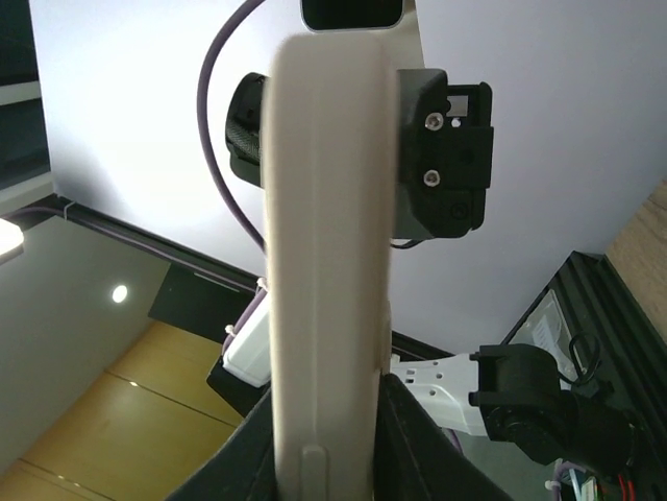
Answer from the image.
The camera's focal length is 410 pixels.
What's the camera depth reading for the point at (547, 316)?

Roughly 61.1 cm from the viewpoint.

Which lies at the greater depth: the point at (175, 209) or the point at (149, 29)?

I think the point at (175, 209).

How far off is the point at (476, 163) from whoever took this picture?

The point at (476, 163) sits about 17.9 cm away.

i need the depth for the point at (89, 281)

The point at (89, 281) sits about 313.5 cm away.

